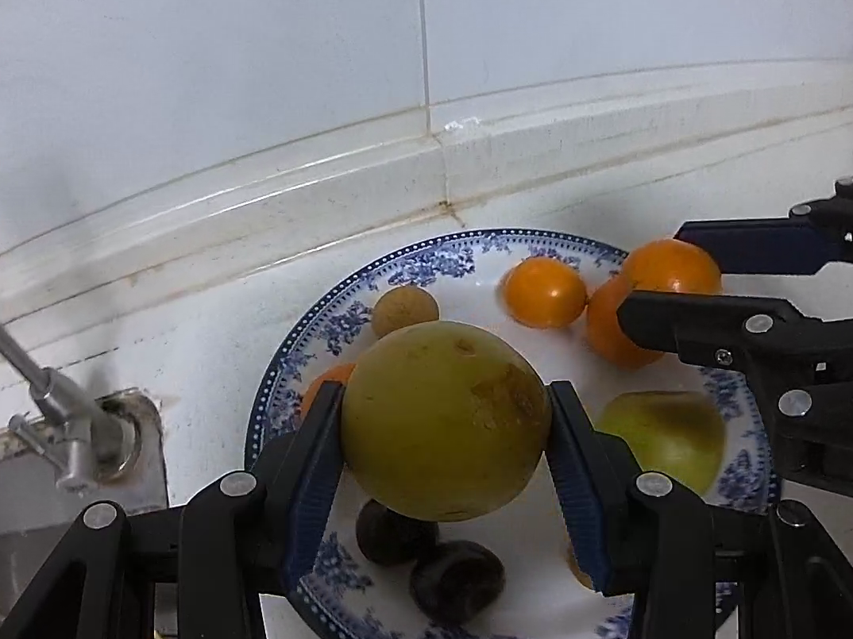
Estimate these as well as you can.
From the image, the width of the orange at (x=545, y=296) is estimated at 3.7 cm.
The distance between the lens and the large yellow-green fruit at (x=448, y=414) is 8.8 cm.
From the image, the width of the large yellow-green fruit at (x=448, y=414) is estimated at 4.2 cm.
